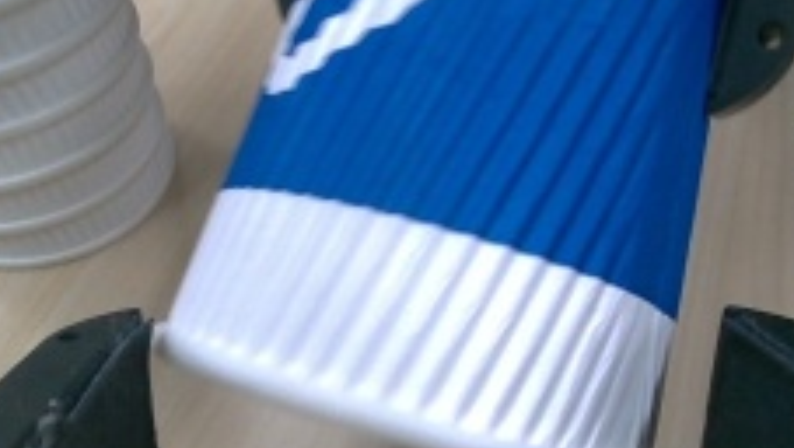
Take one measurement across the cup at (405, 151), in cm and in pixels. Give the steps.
True span ≈ 5.8 cm
Edges: (248, 129), (694, 192)
Span in pixels = √((694 − 248)² + (192 − 129)²) = 450 px
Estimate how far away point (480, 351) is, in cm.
8.1
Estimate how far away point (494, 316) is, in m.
0.082
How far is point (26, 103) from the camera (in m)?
0.175
